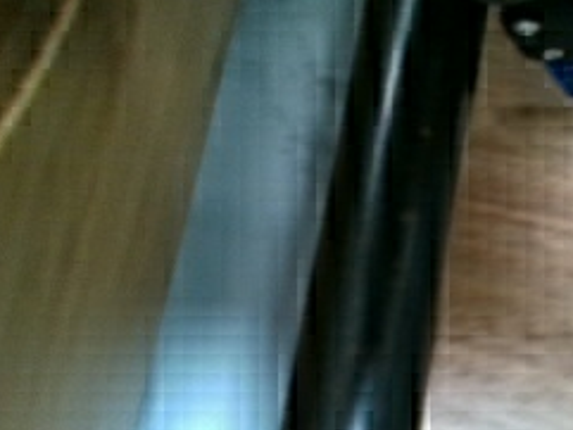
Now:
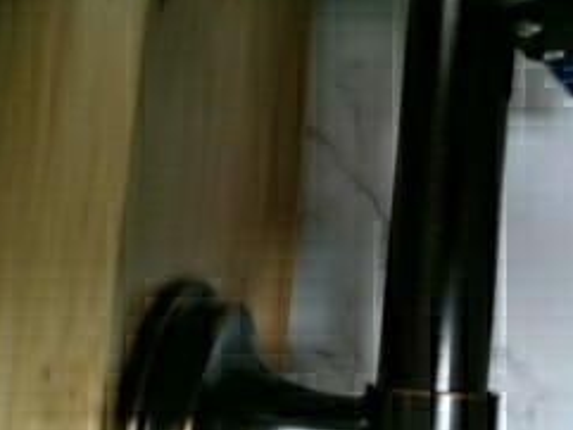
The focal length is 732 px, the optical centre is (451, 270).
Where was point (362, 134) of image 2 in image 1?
out of view
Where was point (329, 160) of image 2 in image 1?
out of view
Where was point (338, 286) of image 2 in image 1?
out of view
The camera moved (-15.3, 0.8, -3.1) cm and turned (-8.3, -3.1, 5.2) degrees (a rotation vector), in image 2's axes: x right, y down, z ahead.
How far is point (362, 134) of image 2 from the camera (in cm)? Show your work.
Match in image 1: out of view, so can't triangulate
Estimated depth: about 22.4 cm
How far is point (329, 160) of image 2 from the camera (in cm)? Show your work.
Match in image 1: out of view, so can't triangulate
Estimated depth: about 22.3 cm
